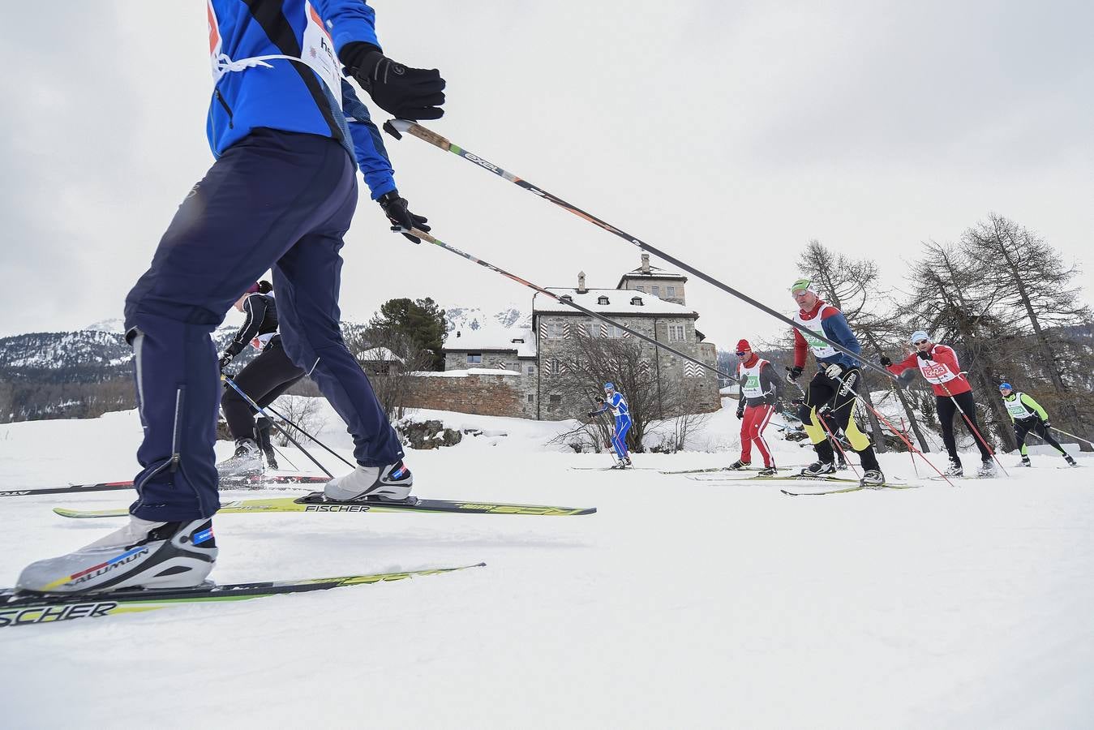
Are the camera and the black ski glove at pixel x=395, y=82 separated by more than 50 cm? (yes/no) yes
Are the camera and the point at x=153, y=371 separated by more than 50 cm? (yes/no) yes
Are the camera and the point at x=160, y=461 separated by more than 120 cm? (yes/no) no
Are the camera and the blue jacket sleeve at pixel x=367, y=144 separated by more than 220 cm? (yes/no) no
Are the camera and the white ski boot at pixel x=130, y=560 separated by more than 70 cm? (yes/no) yes
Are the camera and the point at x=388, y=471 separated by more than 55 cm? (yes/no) yes
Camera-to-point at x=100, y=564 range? I'd estimate 85.4 cm.
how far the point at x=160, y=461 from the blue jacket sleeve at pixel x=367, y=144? Roughly 93.5 cm.
